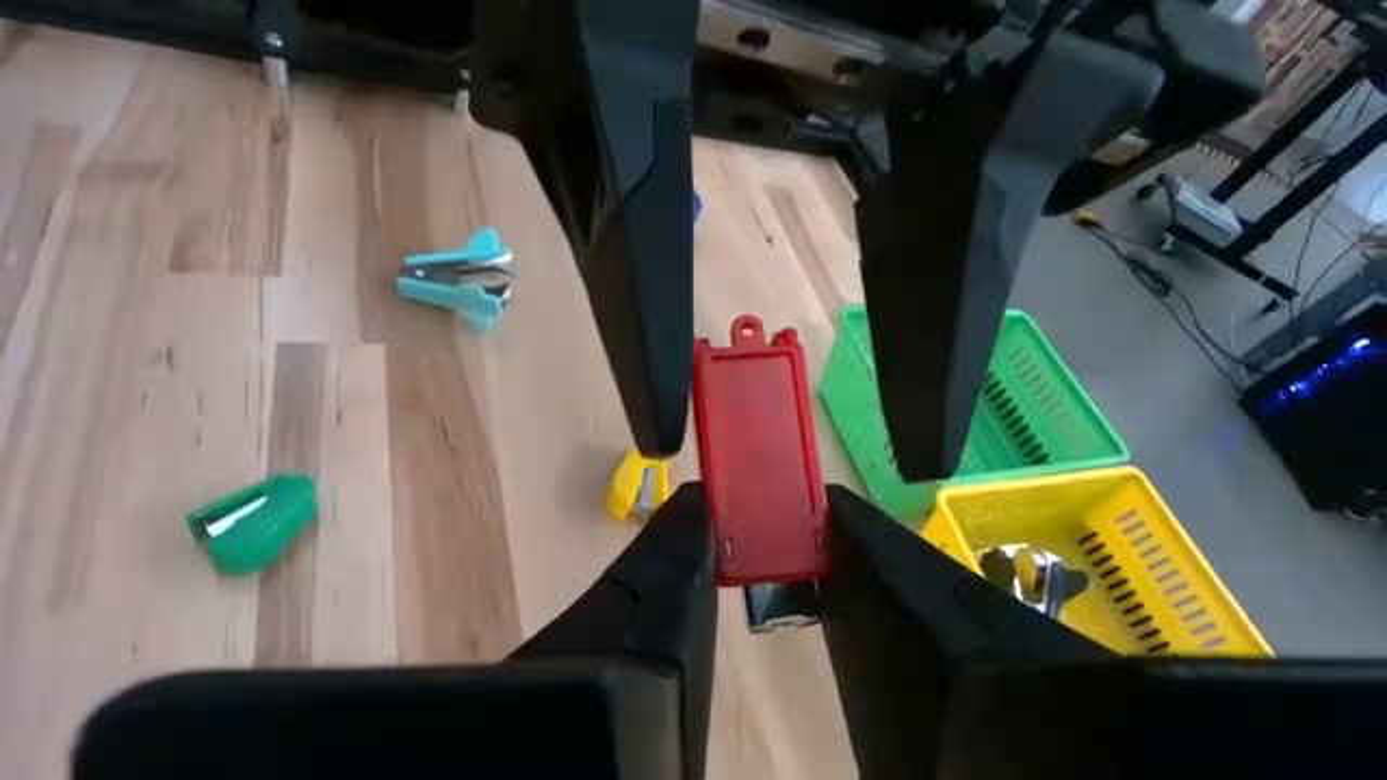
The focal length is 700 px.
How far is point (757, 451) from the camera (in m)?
0.10
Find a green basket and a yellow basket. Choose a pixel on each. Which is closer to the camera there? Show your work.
Green basket: at (1043, 434), depth ≈ 42.6 cm
Yellow basket: at (1158, 607), depth ≈ 36.5 cm
Depths: 36.5 < 42.6
Answer: yellow basket
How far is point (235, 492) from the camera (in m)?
0.26
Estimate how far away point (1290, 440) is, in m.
2.35
